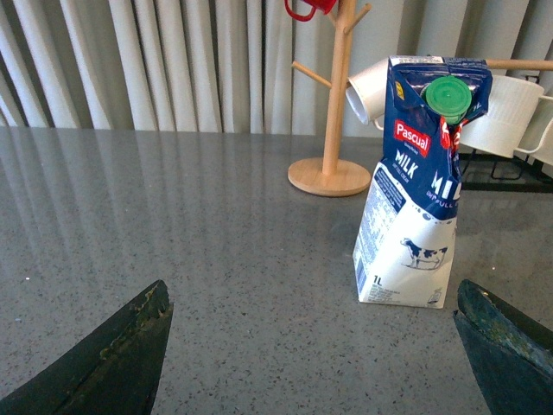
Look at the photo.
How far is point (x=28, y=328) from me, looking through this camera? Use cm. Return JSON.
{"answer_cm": 27.0}

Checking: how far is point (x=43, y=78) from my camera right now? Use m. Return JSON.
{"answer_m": 0.677}

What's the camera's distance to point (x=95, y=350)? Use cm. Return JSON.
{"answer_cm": 6.9}

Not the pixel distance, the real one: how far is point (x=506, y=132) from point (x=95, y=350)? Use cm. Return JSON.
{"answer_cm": 53.5}

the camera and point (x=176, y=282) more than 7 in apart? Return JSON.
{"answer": true}

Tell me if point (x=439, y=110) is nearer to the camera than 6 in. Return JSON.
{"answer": false}

